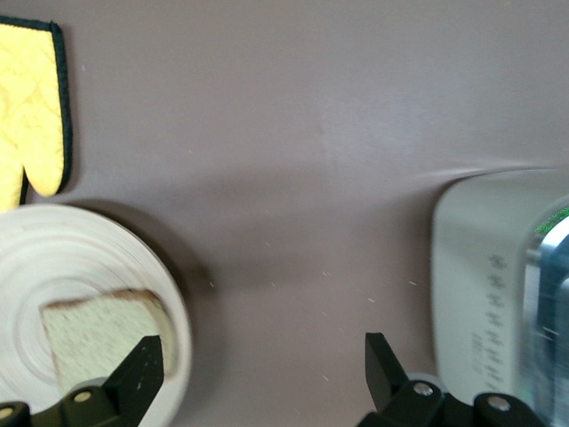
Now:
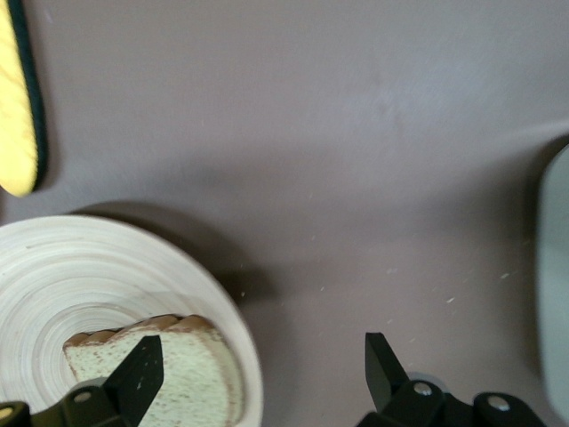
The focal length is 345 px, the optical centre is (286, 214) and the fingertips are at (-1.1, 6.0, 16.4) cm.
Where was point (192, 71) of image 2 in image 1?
[186, 113]
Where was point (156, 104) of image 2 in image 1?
[156, 135]
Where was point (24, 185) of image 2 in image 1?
[51, 188]
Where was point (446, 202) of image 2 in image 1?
[368, 223]
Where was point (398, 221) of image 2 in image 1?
[332, 236]
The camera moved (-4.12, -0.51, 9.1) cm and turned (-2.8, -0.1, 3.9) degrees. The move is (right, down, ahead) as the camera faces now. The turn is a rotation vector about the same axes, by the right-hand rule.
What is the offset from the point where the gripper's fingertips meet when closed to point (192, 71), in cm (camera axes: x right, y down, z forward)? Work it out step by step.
In image 1: (186, 113)
Lens distortion: small
With the camera's turn undone = (186, 113) rotated by (2.8, 0.1, -3.9) degrees = (178, 102)
Shift in y = 102 − 71 = 31 px
Pixels from centre = 102 − 214 = -112 px
Depth = (focal length × move down − pixels from centre × move ahead) / shift = (345 × (-0.51) − (-112) × 9.1) / 31 = (-175.95 − (-1019.2)) / 31 = 843.25 / 31 = 27.2 cm
Right of the camera ≈ -7.5 cm
Down from the camera ≈ -11.4 cm
Offset = (right, down, depth) − fingertips = (-7.5, -11.4, 27.2) − (-1.1, 6.0, 16.4) = (-6.4, -17.4, 10.8) cm
Between the fingers? no
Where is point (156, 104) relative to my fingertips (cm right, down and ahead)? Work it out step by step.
In image 1: (156, 135)
Lens distortion: small
With the camera's turn undone = (156, 135) rotated by (2.8, 0.1, -3.9) degrees = (149, 126)
Shift in y = 126 − 104 = 22 px
Pixels from centre = 126 − 214 = -88 px
Depth = (focal length × move down − pixels from centre × move ahead) / shift = (345 × (-0.51) − (-88) × 9.1) / 22 = (-175.95 − (-800.8)) / 22 = 624.85 / 22 = 28.4 cm
Right of the camera ≈ -10.8 cm
Down from the camera ≈ -9.2 cm
Offset = (right, down, depth) − fingertips = (-10.8, -9.2, 28.4) − (-1.1, 6.0, 16.4) = (-9.7, -15.2, 12.0) cm
Between the fingers? no
